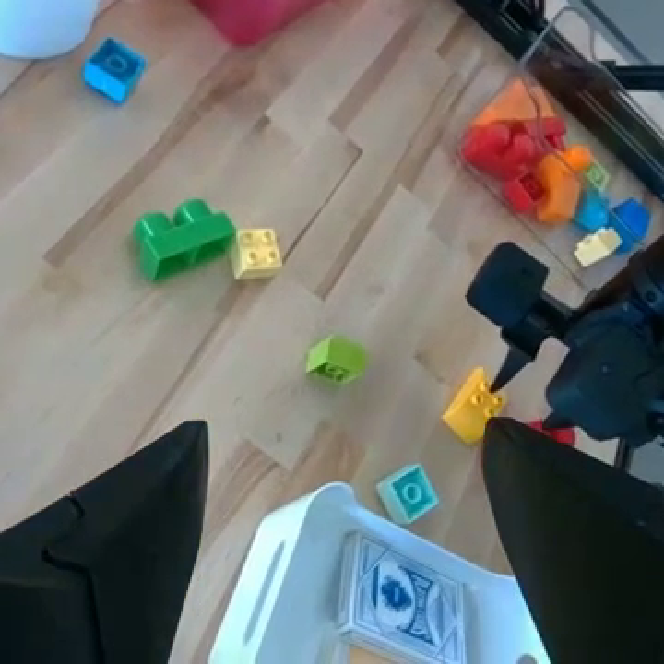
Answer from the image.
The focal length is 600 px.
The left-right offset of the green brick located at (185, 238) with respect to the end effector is 8.6 centimeters to the left.
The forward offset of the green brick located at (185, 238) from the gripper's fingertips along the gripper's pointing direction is 30.4 centimeters.
